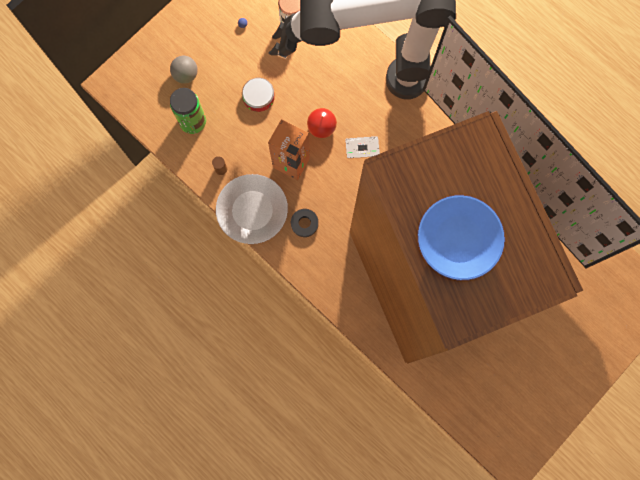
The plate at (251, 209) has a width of 0.18 metres.
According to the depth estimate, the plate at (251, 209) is 1.92 metres from the camera.
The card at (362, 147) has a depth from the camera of 1.96 metres.
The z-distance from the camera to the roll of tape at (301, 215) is 1.90 metres.
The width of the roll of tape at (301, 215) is 0.07 metres.
